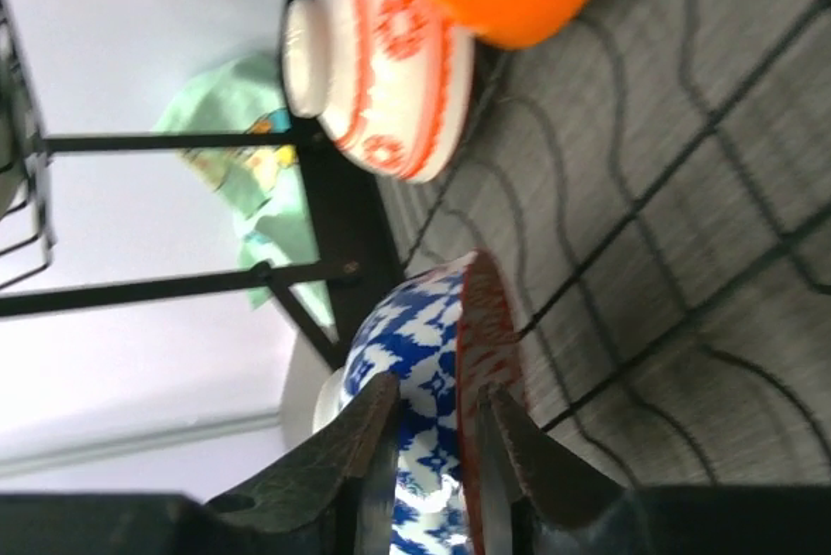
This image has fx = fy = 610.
### side-to-side offset of the white bowl @ 375,51 from fingertips
A) 2.6 centimetres left
B) 2.6 centimetres right
A

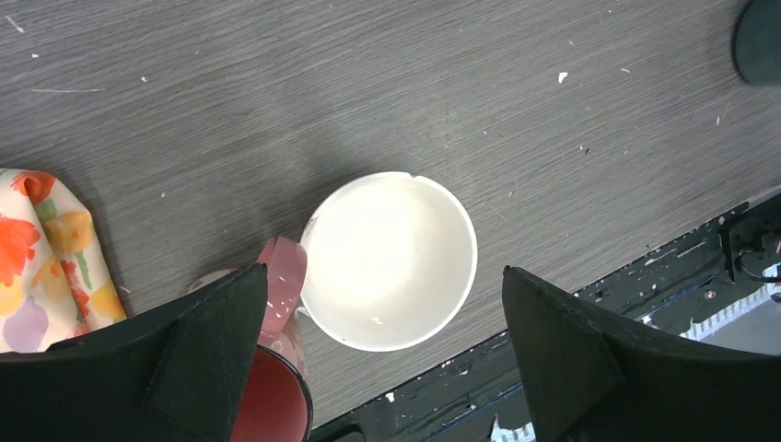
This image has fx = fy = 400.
### side-to-side offset of the orange floral cloth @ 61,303 from fingertips
A) 18.5 centimetres left
B) 18.5 centimetres right
A

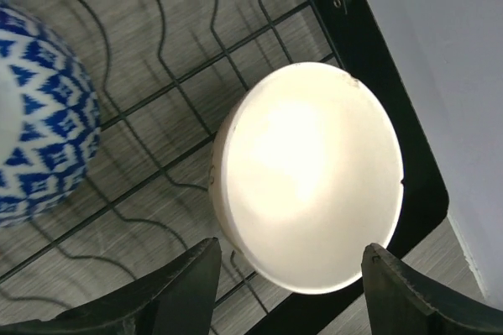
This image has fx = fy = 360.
### side-to-side offset of the blue-patterned bowl @ 20,94 from fingertips
A) 10.8 centimetres left
B) 10.8 centimetres right
A

